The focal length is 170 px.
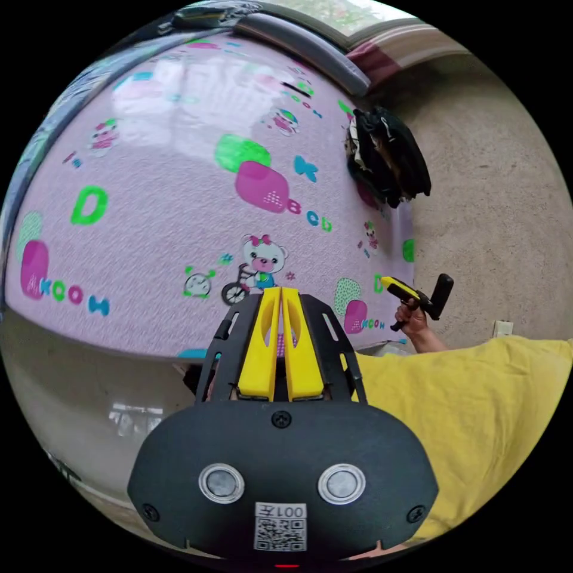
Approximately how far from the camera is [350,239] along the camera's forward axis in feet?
1.618

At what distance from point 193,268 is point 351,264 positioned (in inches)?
17.18

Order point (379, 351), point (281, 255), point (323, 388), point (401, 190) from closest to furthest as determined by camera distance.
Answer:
point (323, 388) < point (281, 255) < point (401, 190) < point (379, 351)

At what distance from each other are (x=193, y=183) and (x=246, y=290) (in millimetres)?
227

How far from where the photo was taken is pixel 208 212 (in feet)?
0.859

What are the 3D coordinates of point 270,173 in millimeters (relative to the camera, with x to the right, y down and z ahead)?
(-43, -273, 332)

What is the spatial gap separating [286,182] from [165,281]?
34.0 cm

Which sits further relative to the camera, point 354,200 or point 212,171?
point 354,200

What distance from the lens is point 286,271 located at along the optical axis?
366mm

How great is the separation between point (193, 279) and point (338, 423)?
281 millimetres

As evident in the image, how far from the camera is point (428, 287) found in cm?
60.5

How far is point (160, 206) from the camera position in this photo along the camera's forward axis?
0.210m

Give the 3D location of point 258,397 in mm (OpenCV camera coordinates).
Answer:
(-13, 44, 61)

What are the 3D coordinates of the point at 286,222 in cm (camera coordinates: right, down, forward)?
(-0.7, -15.5, 36.1)

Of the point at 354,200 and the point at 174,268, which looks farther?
the point at 354,200

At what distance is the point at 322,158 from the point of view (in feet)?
1.389

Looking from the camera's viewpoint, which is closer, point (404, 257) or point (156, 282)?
point (156, 282)

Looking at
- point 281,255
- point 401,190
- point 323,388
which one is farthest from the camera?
point 401,190

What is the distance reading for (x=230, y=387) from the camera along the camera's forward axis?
60 millimetres

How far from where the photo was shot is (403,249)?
0.699 m

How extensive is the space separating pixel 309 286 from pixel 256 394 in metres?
0.354

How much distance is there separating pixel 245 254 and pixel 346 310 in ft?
1.116

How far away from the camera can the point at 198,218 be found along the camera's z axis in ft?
0.826
